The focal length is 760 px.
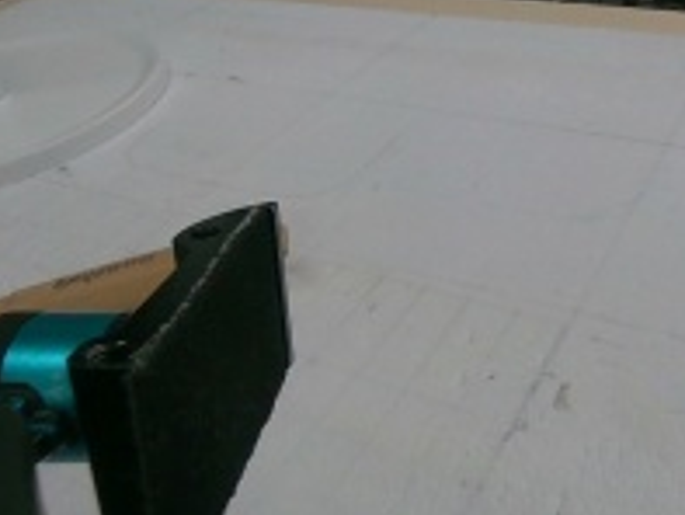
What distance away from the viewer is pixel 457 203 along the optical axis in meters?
0.34

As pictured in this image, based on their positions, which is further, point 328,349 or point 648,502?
point 328,349

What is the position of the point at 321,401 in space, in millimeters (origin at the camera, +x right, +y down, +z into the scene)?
(-6, 48, 260)

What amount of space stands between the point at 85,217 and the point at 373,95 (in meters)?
0.17

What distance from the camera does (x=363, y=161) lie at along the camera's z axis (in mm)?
381

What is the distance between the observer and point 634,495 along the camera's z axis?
0.20 meters

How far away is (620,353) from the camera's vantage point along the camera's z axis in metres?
0.25

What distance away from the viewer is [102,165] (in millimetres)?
429

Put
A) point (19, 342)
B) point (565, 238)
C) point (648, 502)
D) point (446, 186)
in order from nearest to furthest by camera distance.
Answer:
point (19, 342) < point (648, 502) < point (565, 238) < point (446, 186)

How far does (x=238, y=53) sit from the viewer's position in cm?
52.5

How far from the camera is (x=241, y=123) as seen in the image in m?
0.44

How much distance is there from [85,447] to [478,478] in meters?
0.17

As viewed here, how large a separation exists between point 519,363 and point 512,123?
170 mm

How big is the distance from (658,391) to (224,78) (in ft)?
1.16

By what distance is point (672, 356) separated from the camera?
240 mm

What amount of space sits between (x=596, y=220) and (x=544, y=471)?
0.410 ft

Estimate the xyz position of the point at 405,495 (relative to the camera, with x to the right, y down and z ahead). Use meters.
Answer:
(0.019, 0.069, 0.224)

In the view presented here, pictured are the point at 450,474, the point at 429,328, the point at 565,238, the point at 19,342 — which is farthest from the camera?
the point at 565,238

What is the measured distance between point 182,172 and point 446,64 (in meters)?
0.17

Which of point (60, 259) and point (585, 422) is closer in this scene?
point (585, 422)

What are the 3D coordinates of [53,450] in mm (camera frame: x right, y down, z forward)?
(-25, 17, 74)

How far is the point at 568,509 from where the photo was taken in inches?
8.15

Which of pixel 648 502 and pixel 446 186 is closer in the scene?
pixel 648 502
